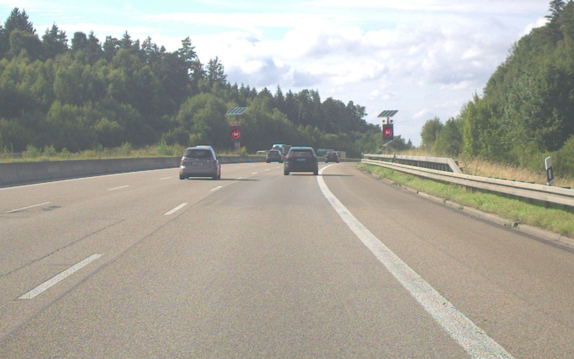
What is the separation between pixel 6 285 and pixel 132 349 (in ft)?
16.2

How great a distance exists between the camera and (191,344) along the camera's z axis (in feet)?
35.9

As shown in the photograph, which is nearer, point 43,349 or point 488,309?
point 43,349

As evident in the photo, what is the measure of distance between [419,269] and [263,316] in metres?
5.24

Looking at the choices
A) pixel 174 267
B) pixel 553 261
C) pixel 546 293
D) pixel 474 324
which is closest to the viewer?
pixel 474 324

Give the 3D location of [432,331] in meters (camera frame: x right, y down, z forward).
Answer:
(1.19, 1.24, 11.83)

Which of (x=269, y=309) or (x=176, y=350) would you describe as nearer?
(x=176, y=350)

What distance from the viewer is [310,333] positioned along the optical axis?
37.6ft

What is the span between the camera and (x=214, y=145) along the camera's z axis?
216ft

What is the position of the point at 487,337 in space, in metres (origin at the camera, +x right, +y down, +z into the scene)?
(1.59, 1.24, 11.45)

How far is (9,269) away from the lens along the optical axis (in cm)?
1712

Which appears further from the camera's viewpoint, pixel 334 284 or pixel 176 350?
pixel 334 284

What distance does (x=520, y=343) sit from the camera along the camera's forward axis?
438 inches

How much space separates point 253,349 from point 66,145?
220 ft

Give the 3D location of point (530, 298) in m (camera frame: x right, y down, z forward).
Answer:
(2.45, 1.18, 14.51)

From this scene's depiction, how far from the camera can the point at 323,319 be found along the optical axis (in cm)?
1248

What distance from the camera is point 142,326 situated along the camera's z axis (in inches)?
473

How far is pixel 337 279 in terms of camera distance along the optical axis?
16.3 meters

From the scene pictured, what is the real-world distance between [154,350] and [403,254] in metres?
9.83

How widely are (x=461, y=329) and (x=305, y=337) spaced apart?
4.41 feet

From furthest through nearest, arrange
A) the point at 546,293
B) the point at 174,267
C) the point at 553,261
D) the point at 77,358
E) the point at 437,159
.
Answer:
1. the point at 437,159
2. the point at 553,261
3. the point at 174,267
4. the point at 546,293
5. the point at 77,358

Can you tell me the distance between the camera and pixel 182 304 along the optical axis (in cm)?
1368

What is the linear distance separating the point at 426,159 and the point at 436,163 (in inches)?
218
